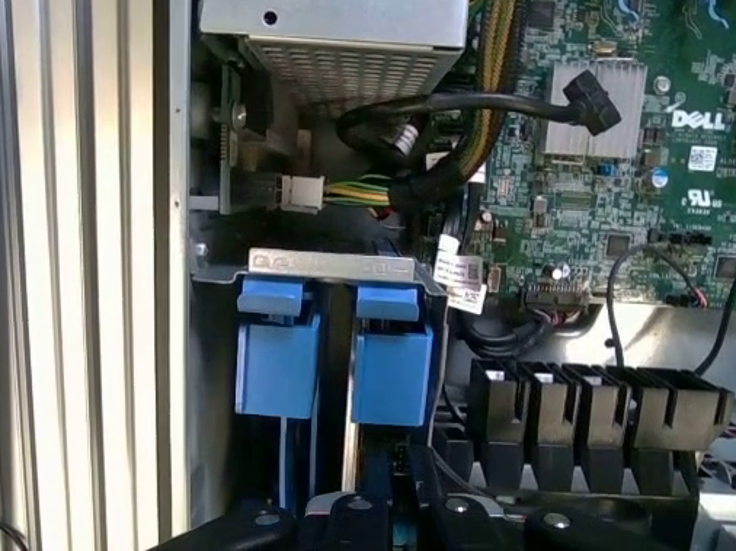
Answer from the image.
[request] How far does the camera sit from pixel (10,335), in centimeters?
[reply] 32.0
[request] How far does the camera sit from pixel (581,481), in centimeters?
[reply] 22.9
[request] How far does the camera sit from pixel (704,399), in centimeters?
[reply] 23.0
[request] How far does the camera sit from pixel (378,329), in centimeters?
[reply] 15.9
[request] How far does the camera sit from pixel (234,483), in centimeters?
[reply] 21.2
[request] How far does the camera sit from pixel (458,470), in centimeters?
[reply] 22.8
